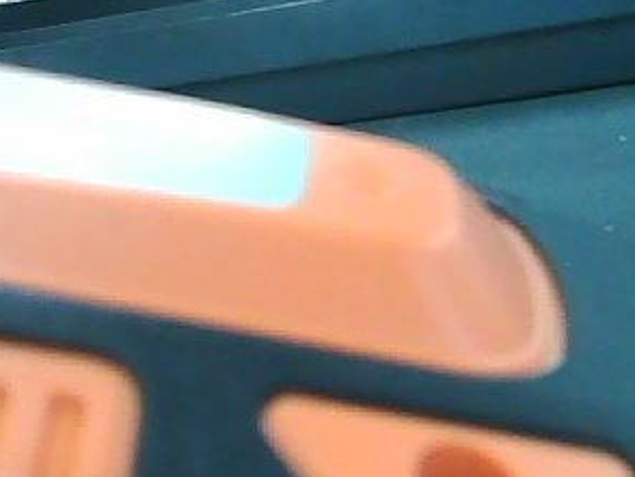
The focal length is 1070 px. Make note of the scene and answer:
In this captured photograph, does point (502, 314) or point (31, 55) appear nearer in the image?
point (502, 314)

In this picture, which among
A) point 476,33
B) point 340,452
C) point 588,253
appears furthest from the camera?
point 476,33

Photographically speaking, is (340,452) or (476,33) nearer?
(340,452)

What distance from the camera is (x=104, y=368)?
63mm

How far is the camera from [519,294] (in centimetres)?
7.5

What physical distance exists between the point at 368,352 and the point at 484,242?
15mm

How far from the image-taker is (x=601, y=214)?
49.7 centimetres

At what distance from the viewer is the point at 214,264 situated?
0.226 ft

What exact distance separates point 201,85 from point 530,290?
640 mm

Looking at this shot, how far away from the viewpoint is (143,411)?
0.061m

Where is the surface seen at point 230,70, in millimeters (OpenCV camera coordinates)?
(-57, -108, 694)

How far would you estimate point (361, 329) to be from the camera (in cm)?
6.8

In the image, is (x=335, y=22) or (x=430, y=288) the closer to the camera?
(x=430, y=288)

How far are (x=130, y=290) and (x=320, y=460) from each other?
16 millimetres

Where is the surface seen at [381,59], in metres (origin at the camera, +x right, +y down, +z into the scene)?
(0.039, -0.112, 0.681)

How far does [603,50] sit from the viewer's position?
0.662 meters

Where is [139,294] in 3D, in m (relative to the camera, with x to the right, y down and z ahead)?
(-0.011, 0.004, 0.066)

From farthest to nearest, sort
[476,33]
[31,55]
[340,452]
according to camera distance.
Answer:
1. [31,55]
2. [476,33]
3. [340,452]

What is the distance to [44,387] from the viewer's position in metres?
0.061

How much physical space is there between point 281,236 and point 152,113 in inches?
0.91

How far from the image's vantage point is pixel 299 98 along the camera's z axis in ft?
2.284

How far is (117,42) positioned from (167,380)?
0.663m
